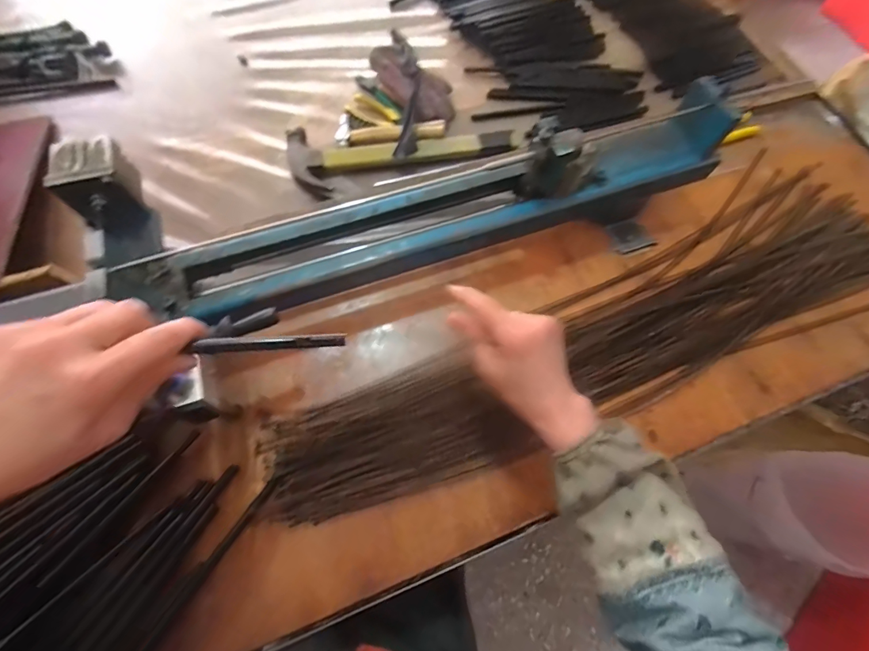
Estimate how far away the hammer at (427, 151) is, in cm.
57.3
